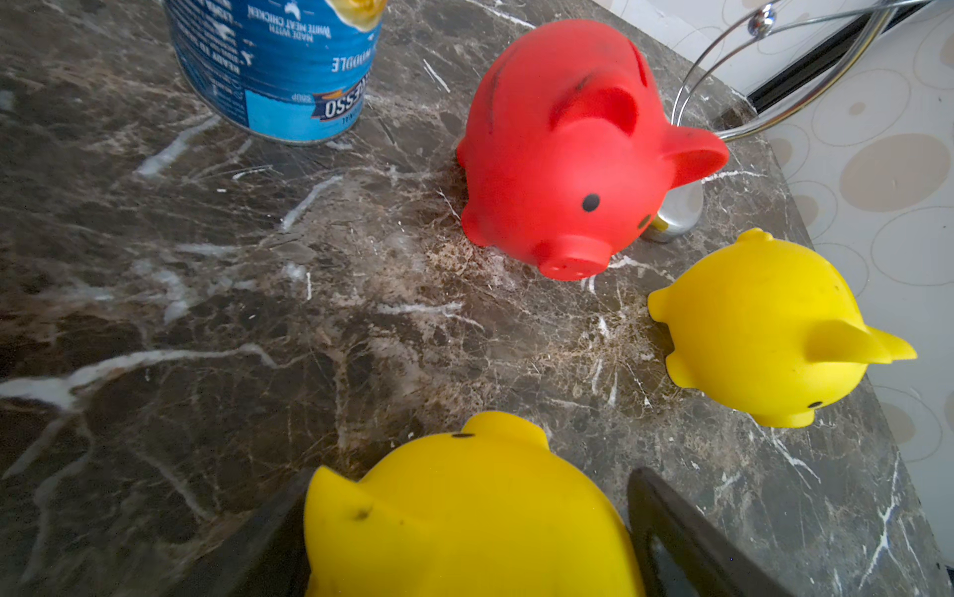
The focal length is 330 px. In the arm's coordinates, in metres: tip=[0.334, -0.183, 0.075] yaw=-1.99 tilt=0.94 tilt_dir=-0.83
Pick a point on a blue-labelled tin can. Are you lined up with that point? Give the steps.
Blue-labelled tin can: at (276, 60)
Where the gripper would land if it went straight down: (473, 487)
Error right in the picture: about -0.075 m
Error up in the picture: about 0.139 m
Picture right, in the arm's axes = (cos(yaw), sin(yaw)) = (cos(-1.99), sin(-1.99)) = (-0.407, -0.913)
Picture up, in the arm's axes = (-sin(yaw), cos(yaw)) = (0.913, -0.407)
Move = error right * picture right + error up * picture up = -0.075 * (-0.407, -0.913) + 0.139 * (0.913, -0.407) = (0.157, 0.012) m
Goal = tip + move = (0.334, -0.183) + (0.157, 0.012) = (0.491, -0.171) m
Length of the move = sqrt(0.157^2 + 0.012^2) = 0.157 m
Lined up (within 0.02 m)? 0.157 >= 0.02, so no
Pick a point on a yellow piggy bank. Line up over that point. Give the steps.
Yellow piggy bank: at (776, 345)
Where the gripper would land if it went straight down: (473, 487)
Error right in the picture: about 0.198 m
Error up in the picture: about 0.059 m
Picture right, in the arm's axes = (cos(yaw), sin(yaw)) = (cos(-1.99), sin(-1.99)) = (-0.407, -0.913)
Picture up, in the arm's axes = (-sin(yaw), cos(yaw)) = (0.913, -0.407)
Move = error right * picture right + error up * picture up = 0.198 * (-0.407, -0.913) + 0.059 * (0.913, -0.407) = (-0.027, -0.205) m
Goal = tip + move = (0.334, -0.183) + (-0.027, -0.205) = (0.307, -0.388) m
Length of the move = sqrt((-0.027)^2 + (-0.205)^2) = 0.207 m
Lined up before moving (within 0.02 m)? 0.207 >= 0.02, so no
